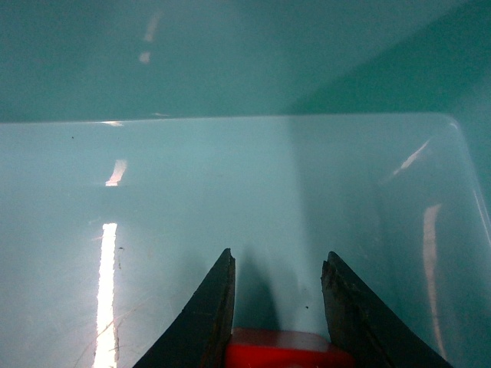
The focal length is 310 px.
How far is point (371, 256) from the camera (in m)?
0.118
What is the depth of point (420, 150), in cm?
13.4
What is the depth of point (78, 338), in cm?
10.5
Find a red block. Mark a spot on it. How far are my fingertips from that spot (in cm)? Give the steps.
Where the fingertips would meet: at (277, 260), depth: about 10.1 cm
Red block: at (251, 348), depth: about 7.5 cm
Forward = object depth - fingertip depth = 7.5 - 10.1 = -2.6 cm
Right of the fingertips: about -0.9 cm
Down from the fingertips: about 1.6 cm
Straight-line distance = sqrt(forward^2 + right^2 + down^2) = sqrt((-2.6)^2 + (-0.9)^2 + 1.6^2) = 3.2 cm
